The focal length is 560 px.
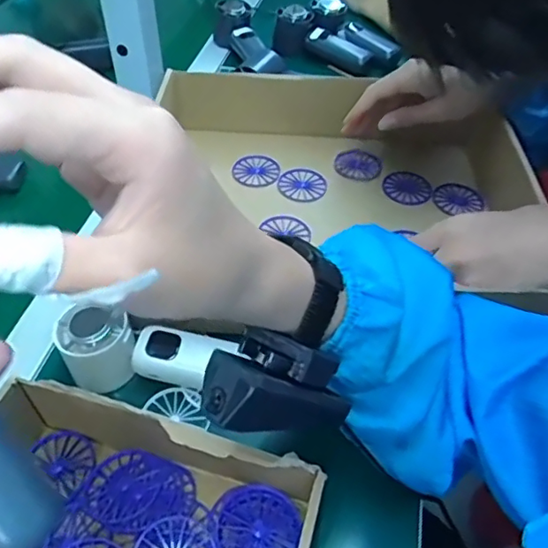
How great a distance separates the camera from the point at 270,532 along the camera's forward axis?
35.5cm

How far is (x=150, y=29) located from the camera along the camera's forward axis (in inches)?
20.84

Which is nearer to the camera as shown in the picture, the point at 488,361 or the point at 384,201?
the point at 488,361

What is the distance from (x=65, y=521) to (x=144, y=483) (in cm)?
5.3

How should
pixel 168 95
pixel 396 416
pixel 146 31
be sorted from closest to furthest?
pixel 396 416, pixel 146 31, pixel 168 95

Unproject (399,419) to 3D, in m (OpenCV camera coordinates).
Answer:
(0.069, 0.080, 0.316)

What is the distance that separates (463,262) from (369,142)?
0.899ft

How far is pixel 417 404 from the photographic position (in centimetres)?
31.5

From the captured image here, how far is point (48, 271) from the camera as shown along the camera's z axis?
0.160 m

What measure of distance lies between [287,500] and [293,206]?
11.36 inches

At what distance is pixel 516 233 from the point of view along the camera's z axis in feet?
1.327

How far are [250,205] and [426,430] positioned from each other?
313 millimetres

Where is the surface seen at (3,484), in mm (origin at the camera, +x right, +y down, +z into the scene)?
(-86, 67, 181)

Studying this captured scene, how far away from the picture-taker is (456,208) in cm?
56.8

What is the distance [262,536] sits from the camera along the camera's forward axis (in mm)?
353

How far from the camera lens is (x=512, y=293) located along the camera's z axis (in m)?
0.400

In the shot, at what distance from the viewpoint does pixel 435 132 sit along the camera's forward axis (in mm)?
622

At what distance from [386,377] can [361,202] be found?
305 mm

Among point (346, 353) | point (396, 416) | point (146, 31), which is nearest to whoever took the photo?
point (346, 353)

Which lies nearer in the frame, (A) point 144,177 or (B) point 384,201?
(A) point 144,177

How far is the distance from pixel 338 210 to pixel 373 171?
3.45 inches

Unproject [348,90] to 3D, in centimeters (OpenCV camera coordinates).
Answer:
(8.2, -20.1, 59.7)
